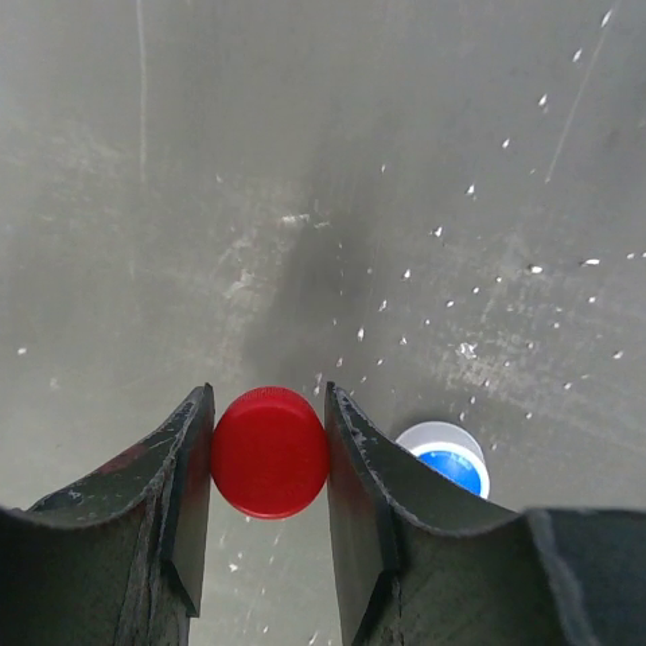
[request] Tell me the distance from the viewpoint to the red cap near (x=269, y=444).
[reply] The red cap near (x=269, y=444) is at a depth of 13.1 centimeters.
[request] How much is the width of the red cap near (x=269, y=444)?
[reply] For the red cap near (x=269, y=444), the width is 3.0 centimeters.
